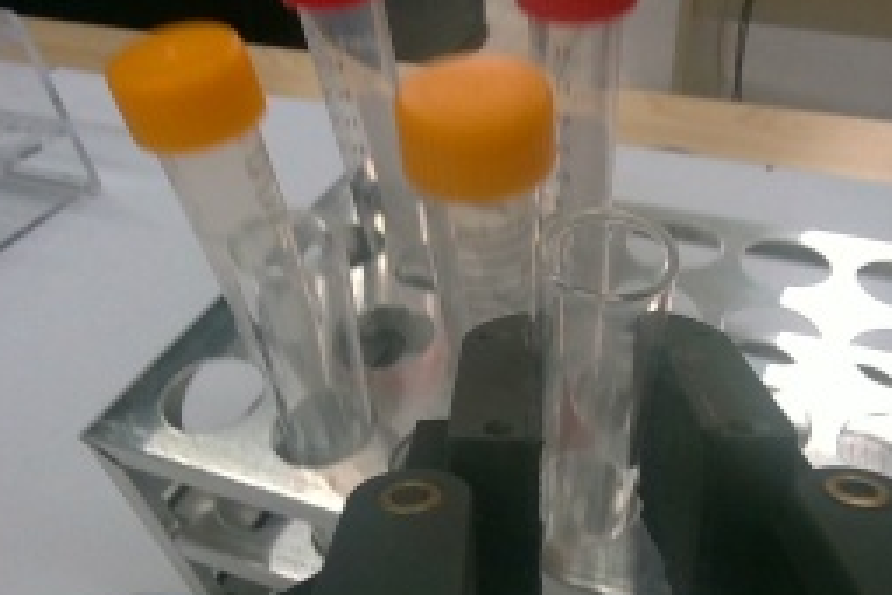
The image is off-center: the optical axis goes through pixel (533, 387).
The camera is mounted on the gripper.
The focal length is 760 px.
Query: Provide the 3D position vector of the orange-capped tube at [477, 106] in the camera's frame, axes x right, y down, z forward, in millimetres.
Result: (-7, -35, 95)
